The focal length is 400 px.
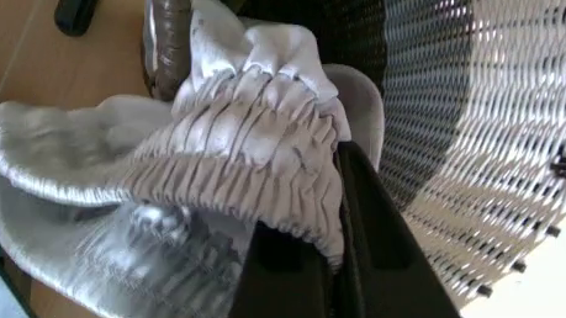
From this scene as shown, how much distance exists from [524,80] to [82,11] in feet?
1.811

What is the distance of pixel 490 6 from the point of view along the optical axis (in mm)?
412

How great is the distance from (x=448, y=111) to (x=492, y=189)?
0.122m

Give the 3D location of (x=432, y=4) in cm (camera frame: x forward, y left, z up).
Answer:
(48.9, -18.2, 18.9)

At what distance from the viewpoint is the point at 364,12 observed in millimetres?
599

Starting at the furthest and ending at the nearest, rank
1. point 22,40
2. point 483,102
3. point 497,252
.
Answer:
point 22,40, point 483,102, point 497,252

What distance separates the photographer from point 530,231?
32.2 centimetres

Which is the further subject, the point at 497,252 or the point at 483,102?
the point at 483,102

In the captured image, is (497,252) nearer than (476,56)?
Yes

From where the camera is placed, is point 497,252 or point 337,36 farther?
point 337,36

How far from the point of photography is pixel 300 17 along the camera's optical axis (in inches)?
25.19

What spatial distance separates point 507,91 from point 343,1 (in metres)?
0.309

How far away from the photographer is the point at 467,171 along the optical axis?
417mm

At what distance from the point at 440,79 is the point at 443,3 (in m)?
0.088

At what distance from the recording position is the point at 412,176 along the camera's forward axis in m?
0.482

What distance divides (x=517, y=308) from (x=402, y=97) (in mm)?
435

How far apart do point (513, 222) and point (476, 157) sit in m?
0.094

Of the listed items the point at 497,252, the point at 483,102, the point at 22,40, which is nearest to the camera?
the point at 497,252

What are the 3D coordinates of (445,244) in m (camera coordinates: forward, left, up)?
(0.373, -0.152, -0.080)

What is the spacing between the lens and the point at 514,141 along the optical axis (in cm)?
37.6

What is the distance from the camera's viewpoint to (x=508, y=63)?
39.4 cm

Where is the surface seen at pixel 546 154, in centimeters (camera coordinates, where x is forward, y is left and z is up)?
(34.2, -22.8, 0.4)

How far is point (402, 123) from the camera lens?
0.542 m
